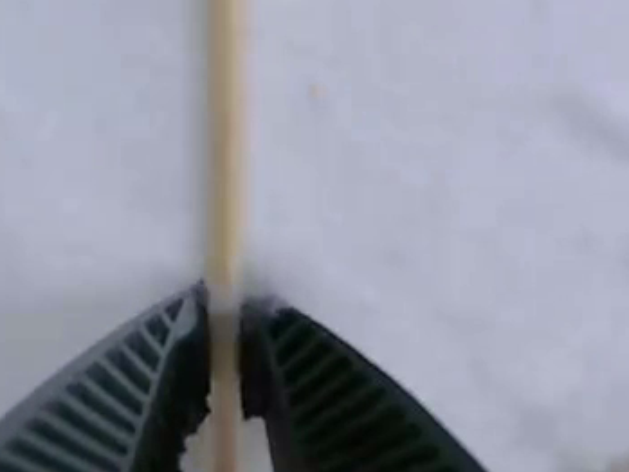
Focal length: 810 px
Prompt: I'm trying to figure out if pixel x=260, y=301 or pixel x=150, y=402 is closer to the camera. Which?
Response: Pixel x=150, y=402 is in front.

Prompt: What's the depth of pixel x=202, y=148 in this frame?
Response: I'd say 12.1 centimeters.

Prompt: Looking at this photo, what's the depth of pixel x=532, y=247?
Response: It's 12.4 centimeters away.

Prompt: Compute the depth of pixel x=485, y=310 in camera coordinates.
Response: I'd estimate 12.8 centimeters.

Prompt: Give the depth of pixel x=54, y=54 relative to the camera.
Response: Estimated at 11.7 centimeters.

